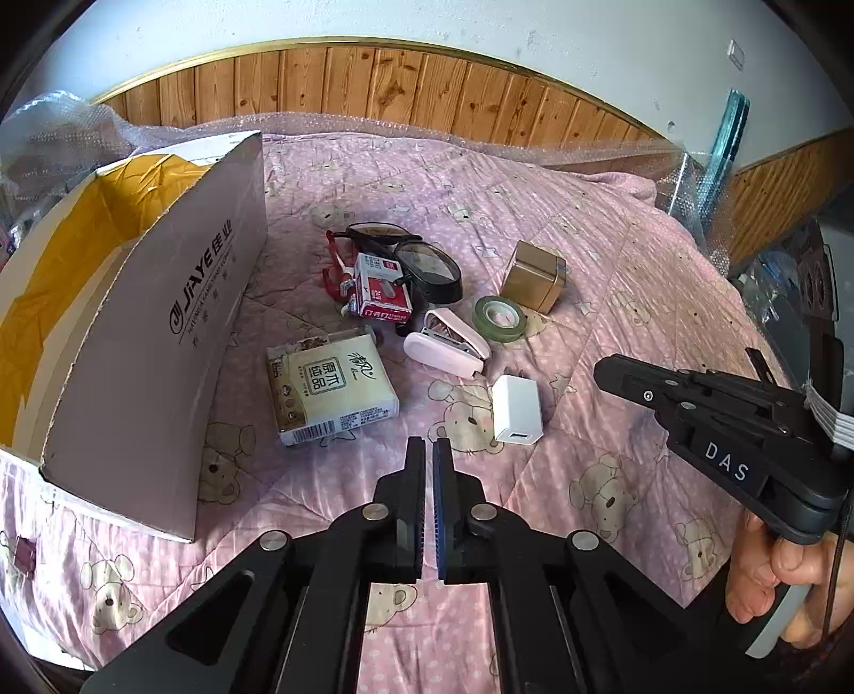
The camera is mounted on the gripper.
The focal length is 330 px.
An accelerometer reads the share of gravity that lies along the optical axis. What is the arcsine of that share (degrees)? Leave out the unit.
50
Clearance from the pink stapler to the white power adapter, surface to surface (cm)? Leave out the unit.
1.4
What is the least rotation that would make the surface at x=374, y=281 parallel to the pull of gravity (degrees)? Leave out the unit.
79
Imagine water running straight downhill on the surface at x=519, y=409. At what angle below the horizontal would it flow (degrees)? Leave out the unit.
6
